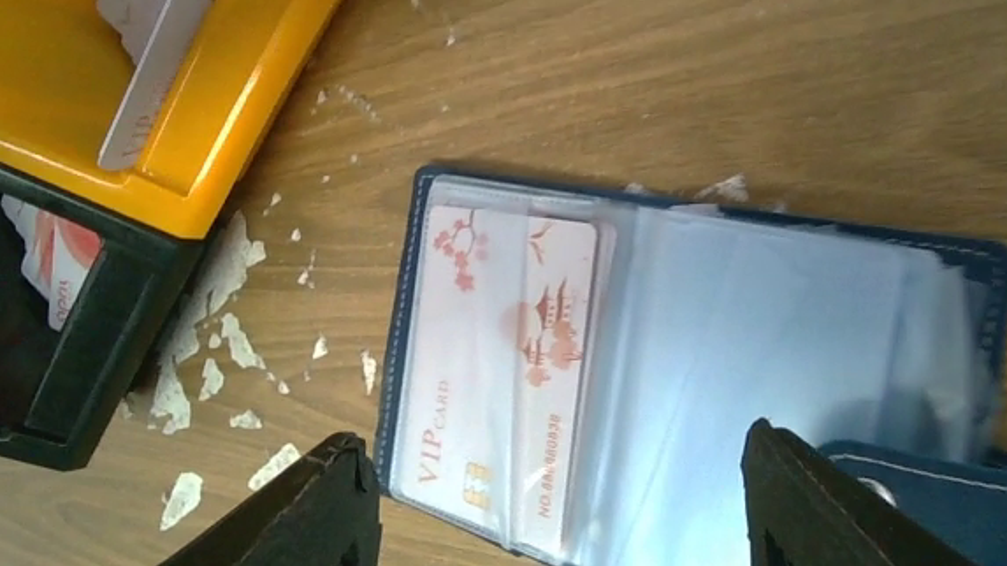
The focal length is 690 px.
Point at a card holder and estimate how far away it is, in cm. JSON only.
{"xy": [854, 333], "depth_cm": 13.9}
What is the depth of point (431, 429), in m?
0.20
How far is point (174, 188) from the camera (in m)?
0.22
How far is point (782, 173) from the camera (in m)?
0.16
